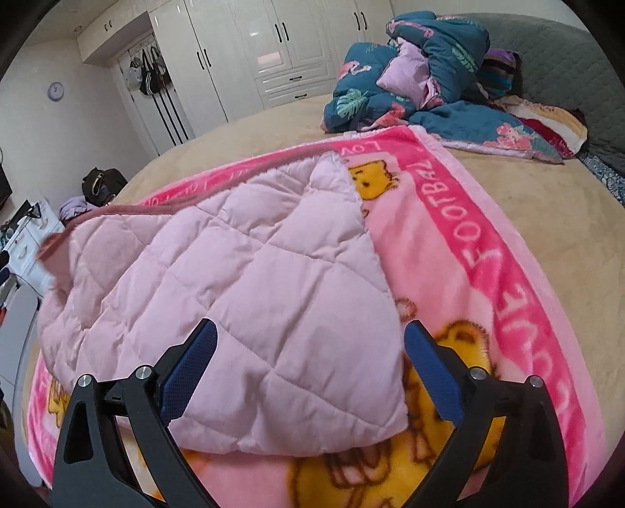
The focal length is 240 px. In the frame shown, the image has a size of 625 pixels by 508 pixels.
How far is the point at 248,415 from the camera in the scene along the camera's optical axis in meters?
0.12

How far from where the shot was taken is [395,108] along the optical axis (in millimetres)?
552

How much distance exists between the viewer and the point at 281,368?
131 millimetres

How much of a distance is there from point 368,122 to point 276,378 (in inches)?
27.89

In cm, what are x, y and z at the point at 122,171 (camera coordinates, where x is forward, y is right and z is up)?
(207.6, -226.1, 102.0)

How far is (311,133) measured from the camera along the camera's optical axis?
0.73m

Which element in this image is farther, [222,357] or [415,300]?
[415,300]

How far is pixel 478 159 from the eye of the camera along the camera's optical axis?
1.355ft

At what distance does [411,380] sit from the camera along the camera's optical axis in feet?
0.56

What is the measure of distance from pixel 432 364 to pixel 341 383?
2.42 inches

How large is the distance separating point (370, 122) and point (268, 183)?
1.800 ft

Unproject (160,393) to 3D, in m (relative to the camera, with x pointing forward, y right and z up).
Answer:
(0.058, -0.050, -0.045)

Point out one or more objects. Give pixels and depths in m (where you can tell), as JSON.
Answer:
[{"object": "pink blanket", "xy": [480, 258], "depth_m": 0.235}, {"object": "puffy pink jacket", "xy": [242, 297]}]

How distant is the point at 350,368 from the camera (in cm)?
12.8

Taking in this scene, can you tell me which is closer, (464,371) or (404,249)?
(464,371)

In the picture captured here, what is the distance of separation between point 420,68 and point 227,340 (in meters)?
0.89

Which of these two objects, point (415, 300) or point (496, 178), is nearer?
point (415, 300)

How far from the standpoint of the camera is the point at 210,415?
0.12m
